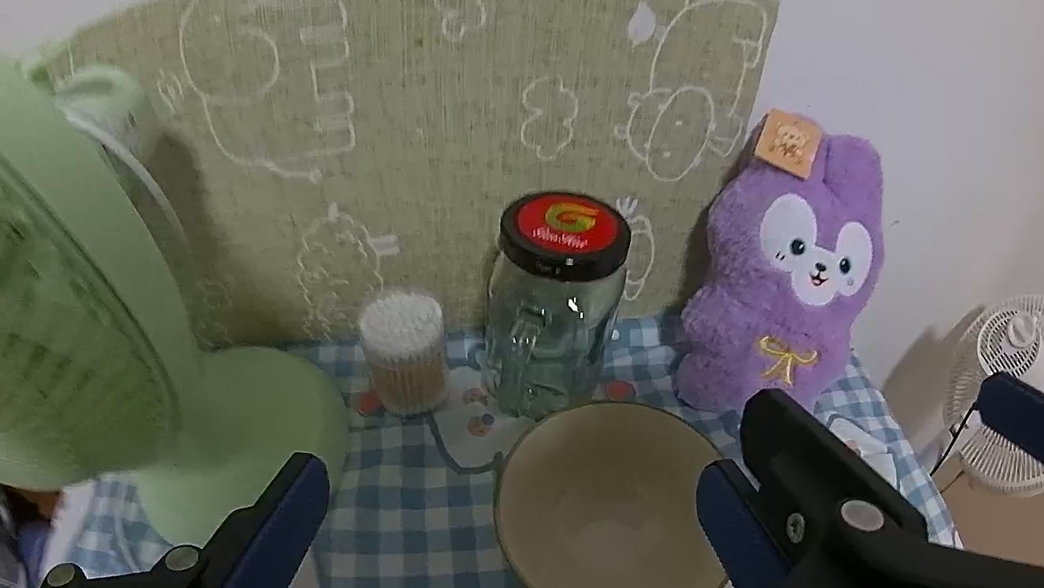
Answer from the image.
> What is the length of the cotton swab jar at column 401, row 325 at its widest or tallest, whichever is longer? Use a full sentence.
The estimate for the length of the cotton swab jar at column 401, row 325 is 3.3 inches.
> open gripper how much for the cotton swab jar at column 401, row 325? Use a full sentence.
Measured across, the cotton swab jar at column 401, row 325 comes to 2.0 inches.
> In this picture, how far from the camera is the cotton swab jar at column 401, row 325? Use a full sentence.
In this image, the depth of the cotton swab jar at column 401, row 325 is roughly 11.5 inches.
